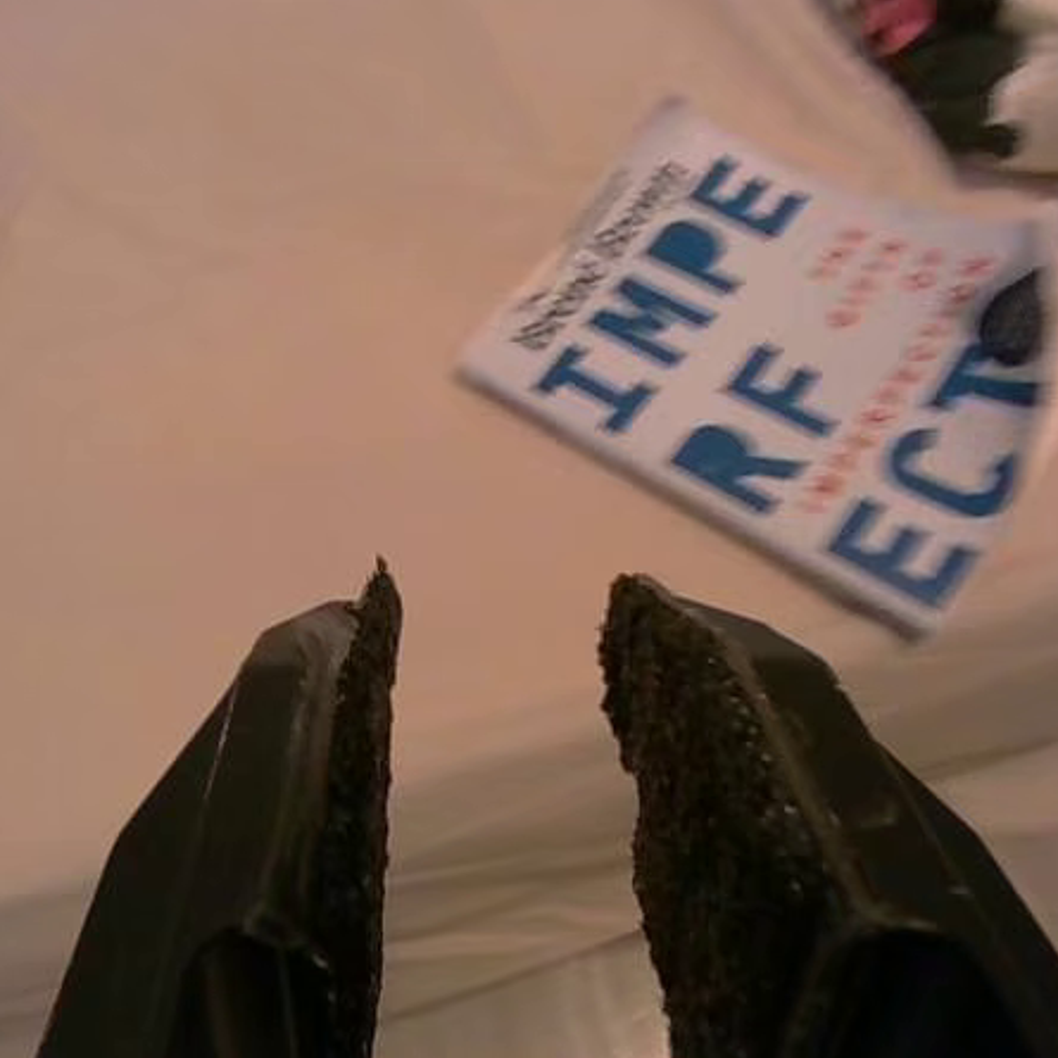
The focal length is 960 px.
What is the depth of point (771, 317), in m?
0.375
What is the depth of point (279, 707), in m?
0.074
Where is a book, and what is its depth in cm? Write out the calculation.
Location: (783, 364)
Endpoints: (587, 210), (1023, 463)
Apparent size = √((1023 - 587)² + (463 - 210)²) = 504 px
Physical size ≈ 19.6 cm
Depth = focal length × physical size / apparent size = 960 × 19.6 / 504 = 37.3 cm
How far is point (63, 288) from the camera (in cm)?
45.6
